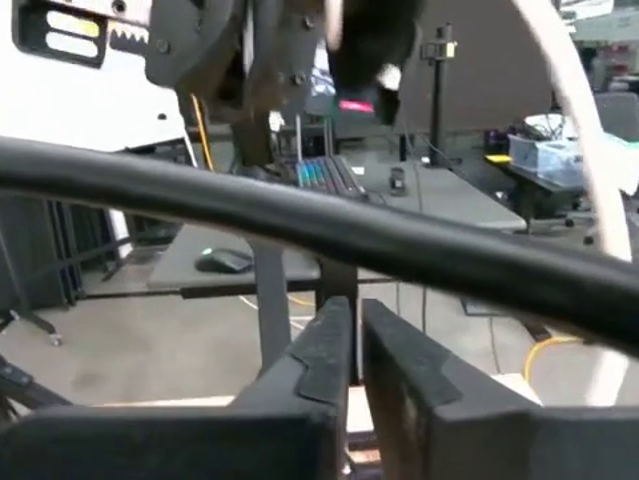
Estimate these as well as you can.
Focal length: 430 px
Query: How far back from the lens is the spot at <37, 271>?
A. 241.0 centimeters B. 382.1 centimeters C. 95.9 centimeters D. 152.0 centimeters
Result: A
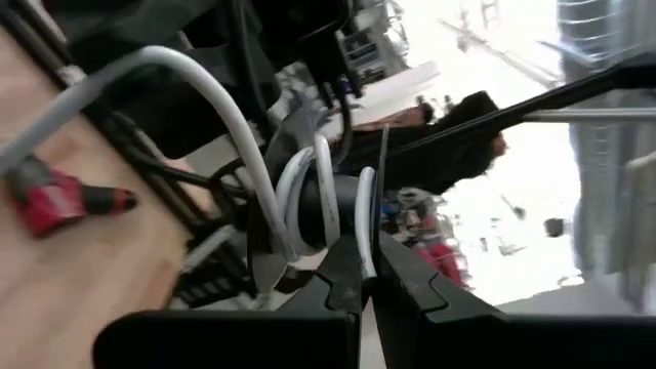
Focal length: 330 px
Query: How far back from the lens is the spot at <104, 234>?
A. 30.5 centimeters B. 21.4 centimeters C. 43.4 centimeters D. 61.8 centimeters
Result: D
